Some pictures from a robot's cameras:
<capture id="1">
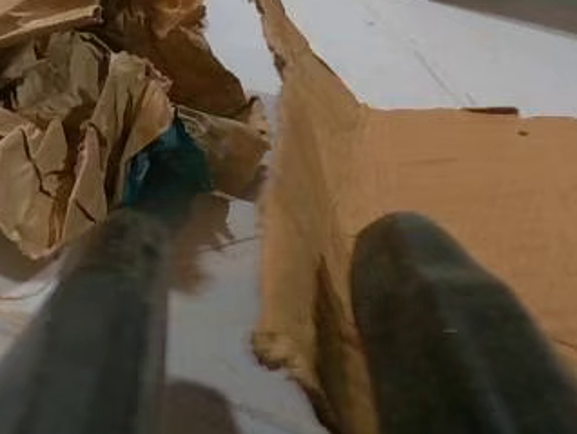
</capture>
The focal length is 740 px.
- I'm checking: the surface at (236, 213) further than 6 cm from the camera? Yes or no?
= yes
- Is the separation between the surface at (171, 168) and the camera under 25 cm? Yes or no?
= yes
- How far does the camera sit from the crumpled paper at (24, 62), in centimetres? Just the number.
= 12.7
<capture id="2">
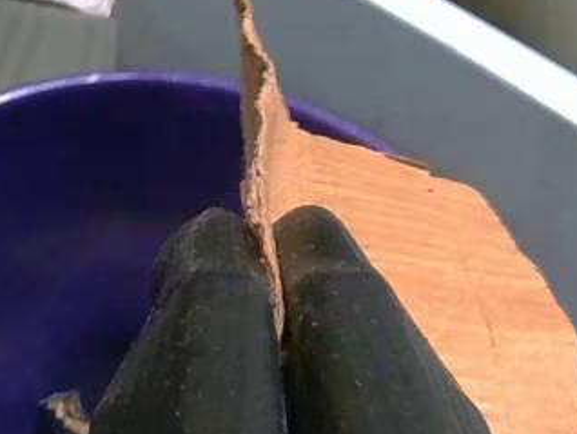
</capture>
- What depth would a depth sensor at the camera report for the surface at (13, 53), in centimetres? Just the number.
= 50.7
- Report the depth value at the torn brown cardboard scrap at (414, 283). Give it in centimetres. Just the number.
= 16.4
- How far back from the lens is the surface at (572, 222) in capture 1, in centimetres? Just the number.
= 15.0
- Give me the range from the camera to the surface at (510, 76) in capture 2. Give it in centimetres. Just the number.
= 28.2
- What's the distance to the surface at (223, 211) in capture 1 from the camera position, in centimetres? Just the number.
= 14.4
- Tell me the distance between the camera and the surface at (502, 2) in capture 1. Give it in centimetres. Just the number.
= 25.4
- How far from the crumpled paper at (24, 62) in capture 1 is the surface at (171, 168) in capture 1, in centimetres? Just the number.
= 3.3
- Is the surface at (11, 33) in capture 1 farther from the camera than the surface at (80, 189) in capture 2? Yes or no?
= no
